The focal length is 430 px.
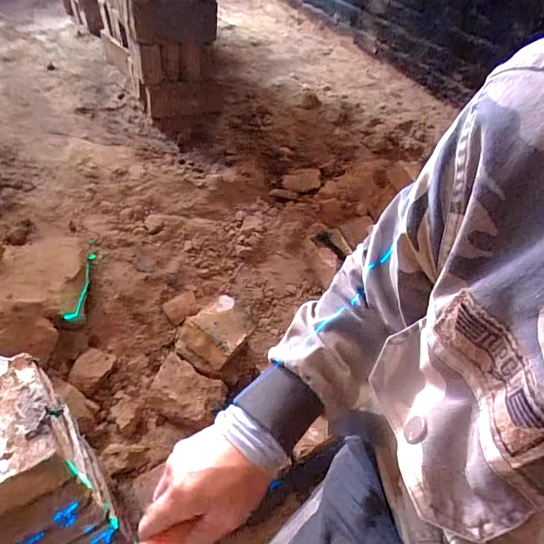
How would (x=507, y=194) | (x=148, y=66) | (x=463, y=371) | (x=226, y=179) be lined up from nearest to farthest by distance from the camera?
(x=507, y=194) → (x=463, y=371) → (x=226, y=179) → (x=148, y=66)

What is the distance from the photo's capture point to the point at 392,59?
6.076 ft

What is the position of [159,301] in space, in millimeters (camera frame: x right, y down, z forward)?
(-258, 67, 973)

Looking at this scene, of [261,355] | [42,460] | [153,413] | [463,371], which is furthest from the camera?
[261,355]

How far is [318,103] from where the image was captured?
5.308ft

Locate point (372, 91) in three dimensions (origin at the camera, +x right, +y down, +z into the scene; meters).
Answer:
(0.420, -0.751, 1.768)

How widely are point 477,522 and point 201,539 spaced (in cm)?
24.7

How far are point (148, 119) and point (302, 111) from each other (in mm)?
555

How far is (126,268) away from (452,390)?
2.889 ft

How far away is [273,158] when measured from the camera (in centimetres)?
136.8

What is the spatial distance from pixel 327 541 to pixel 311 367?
198mm

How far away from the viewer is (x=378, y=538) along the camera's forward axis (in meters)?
0.41

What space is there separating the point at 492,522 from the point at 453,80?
1.53 meters

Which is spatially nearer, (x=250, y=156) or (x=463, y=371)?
(x=463, y=371)

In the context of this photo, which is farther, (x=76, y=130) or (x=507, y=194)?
(x=76, y=130)

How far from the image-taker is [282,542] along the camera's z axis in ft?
1.57

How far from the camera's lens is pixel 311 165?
1.40 meters

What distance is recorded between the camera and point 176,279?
102.7 cm

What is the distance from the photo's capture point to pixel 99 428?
2.668ft

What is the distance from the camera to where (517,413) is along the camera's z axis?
7.62 inches

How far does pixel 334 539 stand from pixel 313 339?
0.701ft

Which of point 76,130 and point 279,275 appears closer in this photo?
point 279,275

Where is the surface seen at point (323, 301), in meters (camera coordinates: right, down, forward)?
(0.052, 0.030, 0.428)
